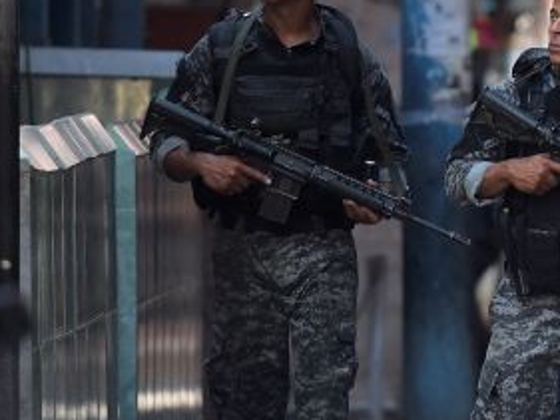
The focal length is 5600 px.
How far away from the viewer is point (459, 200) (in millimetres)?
16788

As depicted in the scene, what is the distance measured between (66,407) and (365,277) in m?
16.9

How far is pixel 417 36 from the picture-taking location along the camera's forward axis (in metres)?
25.5

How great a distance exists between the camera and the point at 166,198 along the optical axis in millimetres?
21262

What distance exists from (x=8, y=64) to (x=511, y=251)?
7.10ft

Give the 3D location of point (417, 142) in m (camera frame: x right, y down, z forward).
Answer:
(0.62, -0.31, 25.43)

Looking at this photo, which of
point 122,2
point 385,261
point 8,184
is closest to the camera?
point 8,184

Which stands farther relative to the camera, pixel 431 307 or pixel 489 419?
pixel 431 307

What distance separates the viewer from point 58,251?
16.3 metres

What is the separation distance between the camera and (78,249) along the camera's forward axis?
17.0 metres

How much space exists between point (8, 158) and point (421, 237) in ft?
35.4

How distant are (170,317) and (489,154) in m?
4.65

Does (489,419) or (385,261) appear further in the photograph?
(385,261)

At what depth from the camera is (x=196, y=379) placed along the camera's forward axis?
2287 cm

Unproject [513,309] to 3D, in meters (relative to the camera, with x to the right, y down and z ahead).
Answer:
(0.69, 0.30, 16.67)

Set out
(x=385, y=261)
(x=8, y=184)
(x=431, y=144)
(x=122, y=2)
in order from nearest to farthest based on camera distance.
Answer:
(x=8, y=184)
(x=431, y=144)
(x=385, y=261)
(x=122, y=2)

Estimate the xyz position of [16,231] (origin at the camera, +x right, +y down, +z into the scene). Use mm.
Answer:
(-706, 59, 15064)

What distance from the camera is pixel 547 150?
16670 mm

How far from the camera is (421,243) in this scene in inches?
1017

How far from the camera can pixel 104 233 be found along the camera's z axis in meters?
18.2

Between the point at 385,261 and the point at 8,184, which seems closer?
the point at 8,184

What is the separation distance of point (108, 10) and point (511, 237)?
2247 cm

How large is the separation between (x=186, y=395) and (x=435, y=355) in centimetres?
399
